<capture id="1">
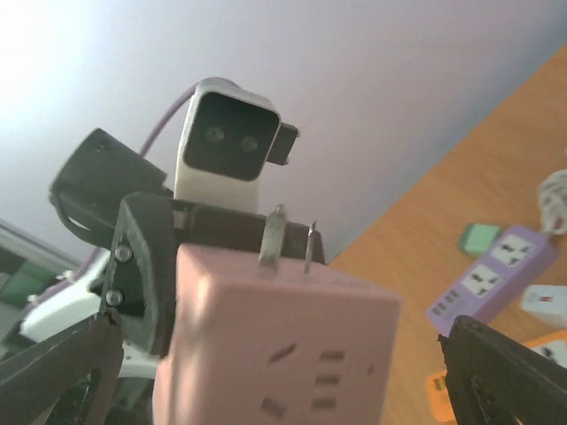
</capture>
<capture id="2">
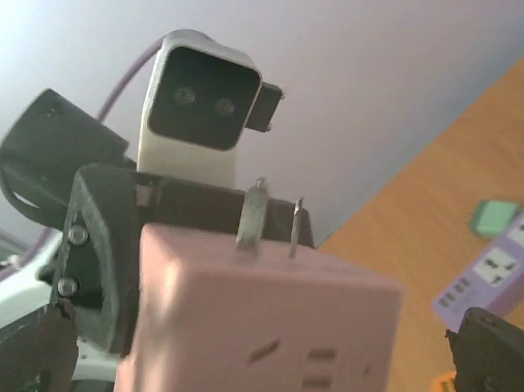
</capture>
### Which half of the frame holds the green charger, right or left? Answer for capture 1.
Right.

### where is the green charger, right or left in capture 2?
Right.

